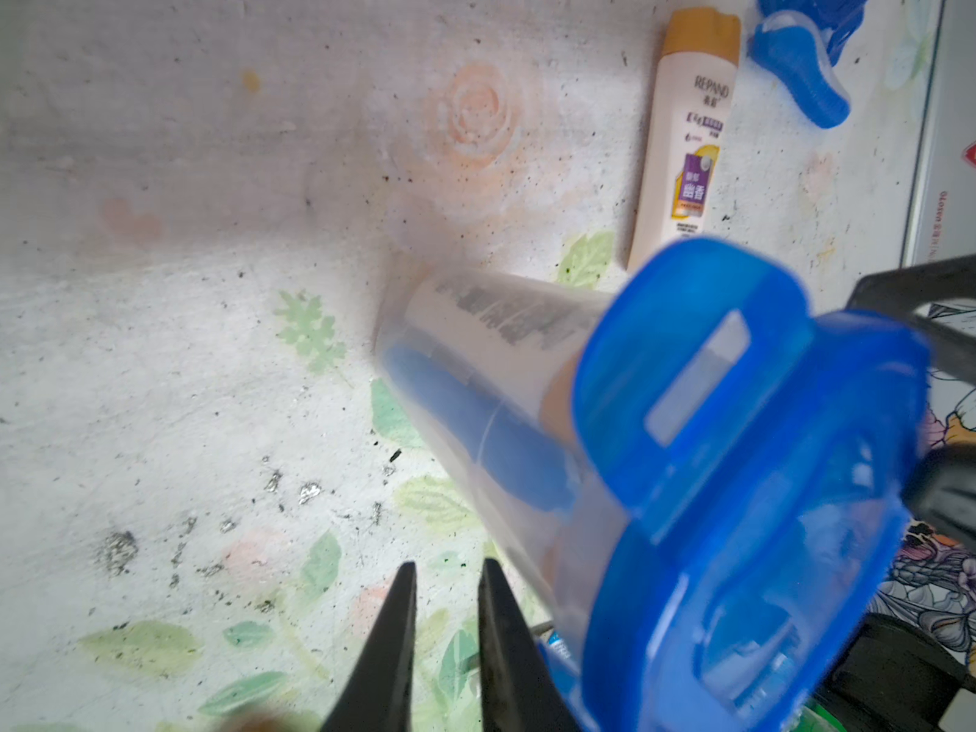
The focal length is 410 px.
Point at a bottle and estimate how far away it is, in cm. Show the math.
Position in the image: (699, 49)
Edges: (648, 137), (720, 149)
Apparent size = √((720 - 648)² + (149 - 137)²) = 73 px
Actual size ≈ 3.6 cm
Distance = focal length × actual size / apparent size = 410 × 3.6 / 73 = 20.2 cm
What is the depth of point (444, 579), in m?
0.234
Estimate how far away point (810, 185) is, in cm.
29.7
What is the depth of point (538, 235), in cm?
20.4
